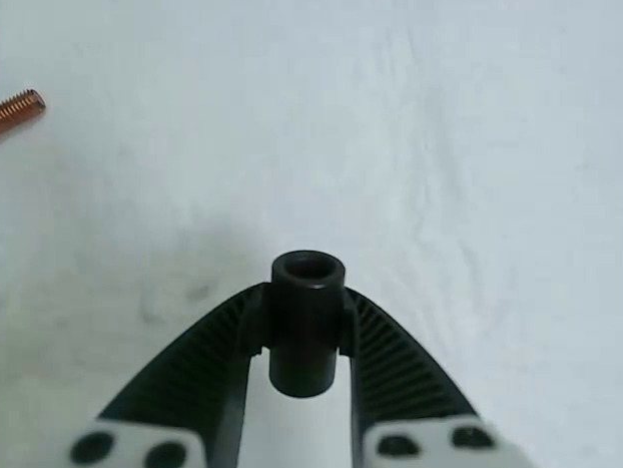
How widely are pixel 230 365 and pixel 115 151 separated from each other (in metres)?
0.124

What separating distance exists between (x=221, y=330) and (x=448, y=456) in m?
0.059

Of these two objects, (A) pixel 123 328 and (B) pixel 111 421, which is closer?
(B) pixel 111 421

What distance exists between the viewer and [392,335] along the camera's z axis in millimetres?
110

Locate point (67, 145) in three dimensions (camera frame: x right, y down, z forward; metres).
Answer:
(-0.100, -0.036, 0.187)

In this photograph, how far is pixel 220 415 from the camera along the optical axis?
0.084 metres

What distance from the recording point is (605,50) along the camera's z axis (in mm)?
184

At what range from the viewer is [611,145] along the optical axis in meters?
0.178

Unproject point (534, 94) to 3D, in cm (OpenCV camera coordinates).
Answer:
(9.0, -5.6, 18.2)

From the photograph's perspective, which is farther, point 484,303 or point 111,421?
point 484,303

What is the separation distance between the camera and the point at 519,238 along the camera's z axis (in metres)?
0.174

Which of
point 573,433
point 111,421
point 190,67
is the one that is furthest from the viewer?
point 190,67

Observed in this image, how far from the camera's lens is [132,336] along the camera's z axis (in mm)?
175

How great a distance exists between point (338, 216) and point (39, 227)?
0.119 m

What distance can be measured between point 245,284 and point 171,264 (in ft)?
0.099

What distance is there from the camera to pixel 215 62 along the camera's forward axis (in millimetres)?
191

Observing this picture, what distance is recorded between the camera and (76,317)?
0.177 meters
